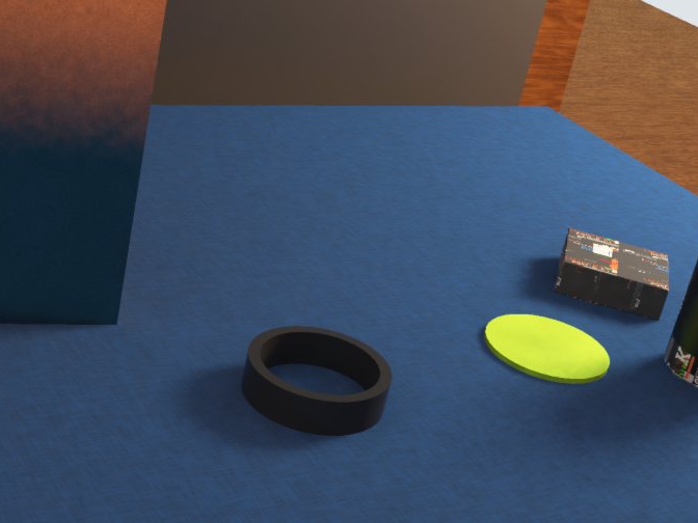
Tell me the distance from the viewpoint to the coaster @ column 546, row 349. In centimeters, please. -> 96.5
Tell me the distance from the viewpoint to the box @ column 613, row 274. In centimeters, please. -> 105.4
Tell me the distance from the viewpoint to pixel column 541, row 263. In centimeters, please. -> 111.7
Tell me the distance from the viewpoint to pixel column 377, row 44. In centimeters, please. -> 144.7
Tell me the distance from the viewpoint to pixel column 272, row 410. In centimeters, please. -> 80.8
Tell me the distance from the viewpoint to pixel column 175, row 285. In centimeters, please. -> 94.4
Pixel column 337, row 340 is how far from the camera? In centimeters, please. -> 87.3
